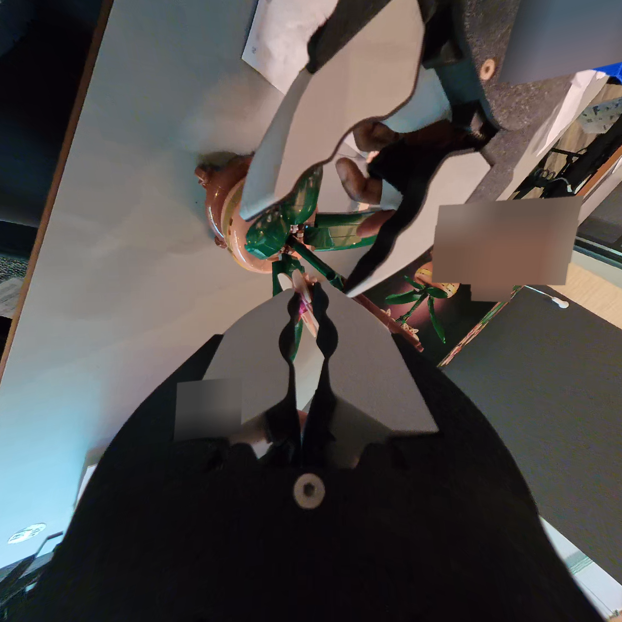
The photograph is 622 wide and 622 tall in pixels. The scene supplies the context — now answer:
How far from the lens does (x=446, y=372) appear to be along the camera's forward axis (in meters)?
0.463

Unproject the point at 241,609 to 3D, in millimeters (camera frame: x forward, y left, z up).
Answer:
(37, 10, -42)

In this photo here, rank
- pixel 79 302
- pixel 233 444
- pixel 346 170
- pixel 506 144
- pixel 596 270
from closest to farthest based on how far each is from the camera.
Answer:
1. pixel 233 444
2. pixel 506 144
3. pixel 346 170
4. pixel 79 302
5. pixel 596 270

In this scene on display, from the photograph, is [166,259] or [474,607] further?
[166,259]

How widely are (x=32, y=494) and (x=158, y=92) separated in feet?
1.524

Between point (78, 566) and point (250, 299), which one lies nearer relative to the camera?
point (78, 566)

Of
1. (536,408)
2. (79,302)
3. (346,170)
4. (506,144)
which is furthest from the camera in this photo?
(536,408)

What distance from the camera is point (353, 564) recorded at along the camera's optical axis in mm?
41

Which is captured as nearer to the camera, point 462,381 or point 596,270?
point 462,381

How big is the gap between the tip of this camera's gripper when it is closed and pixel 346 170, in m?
0.080

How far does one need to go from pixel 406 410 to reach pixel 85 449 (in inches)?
16.81

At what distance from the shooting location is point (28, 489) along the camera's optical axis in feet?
1.025

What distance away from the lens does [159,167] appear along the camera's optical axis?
194 millimetres

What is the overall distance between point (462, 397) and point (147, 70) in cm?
24.0

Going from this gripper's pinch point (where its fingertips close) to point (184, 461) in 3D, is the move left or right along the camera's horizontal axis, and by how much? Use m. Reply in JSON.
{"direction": "left", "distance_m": 0.026}

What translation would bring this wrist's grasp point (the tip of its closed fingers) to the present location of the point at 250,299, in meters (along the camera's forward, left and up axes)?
(0.194, 0.077, 0.004)

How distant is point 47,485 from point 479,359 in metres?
0.639

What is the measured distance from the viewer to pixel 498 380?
430mm

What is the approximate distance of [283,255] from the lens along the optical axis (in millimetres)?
193

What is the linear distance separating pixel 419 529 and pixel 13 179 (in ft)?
1.153

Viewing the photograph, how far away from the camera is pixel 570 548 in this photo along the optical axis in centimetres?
323.4

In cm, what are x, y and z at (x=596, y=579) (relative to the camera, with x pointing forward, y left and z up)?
(304.5, -333.2, -313.1)

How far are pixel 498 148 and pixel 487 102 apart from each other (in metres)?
0.025

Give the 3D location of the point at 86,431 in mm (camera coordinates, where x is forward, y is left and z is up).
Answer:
(309, 267, -143)

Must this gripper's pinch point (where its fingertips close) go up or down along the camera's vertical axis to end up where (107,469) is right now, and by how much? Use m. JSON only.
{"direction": "down", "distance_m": 0.044}

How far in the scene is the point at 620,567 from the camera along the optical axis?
1.238ft

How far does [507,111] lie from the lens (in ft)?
0.357
